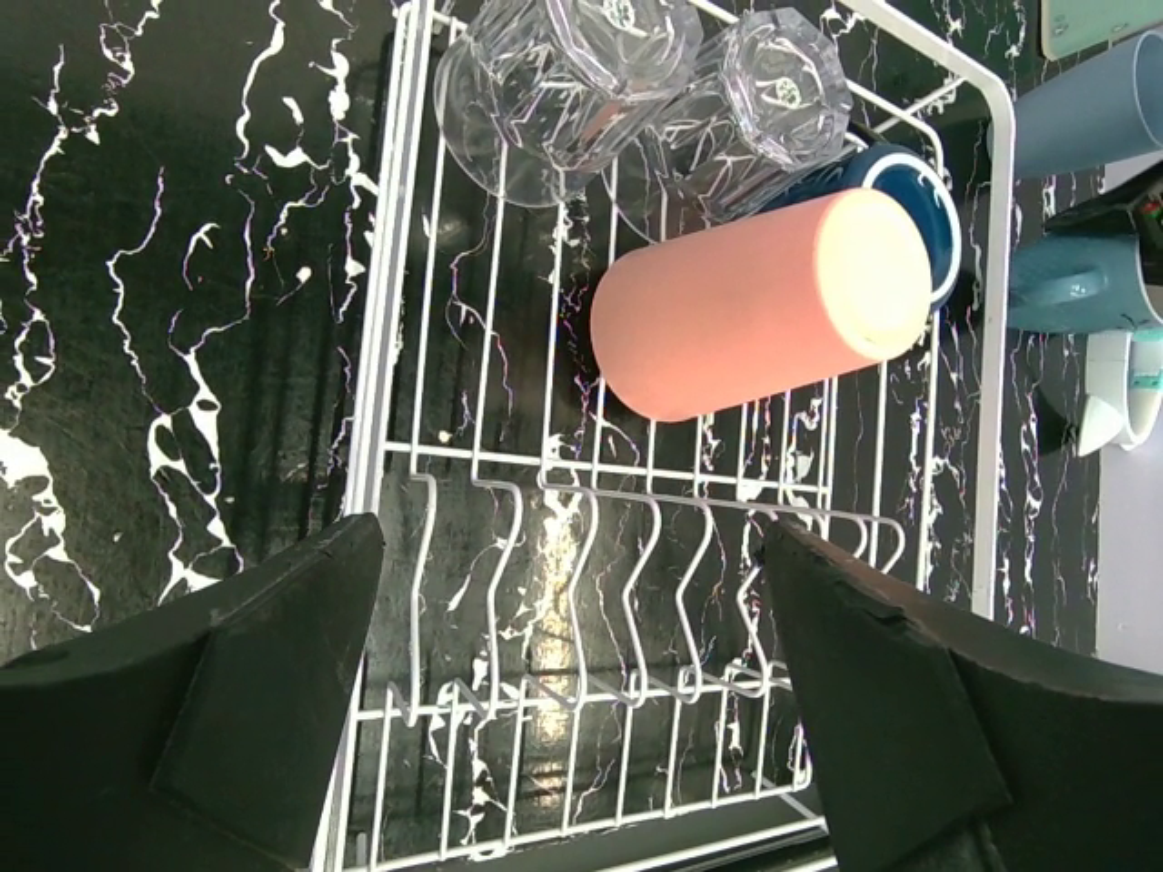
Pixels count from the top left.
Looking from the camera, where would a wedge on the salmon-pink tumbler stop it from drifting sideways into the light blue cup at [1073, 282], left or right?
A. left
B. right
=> B
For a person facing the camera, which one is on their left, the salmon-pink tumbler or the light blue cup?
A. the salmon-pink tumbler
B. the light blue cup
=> B
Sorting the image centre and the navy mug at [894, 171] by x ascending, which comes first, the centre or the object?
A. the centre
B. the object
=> A
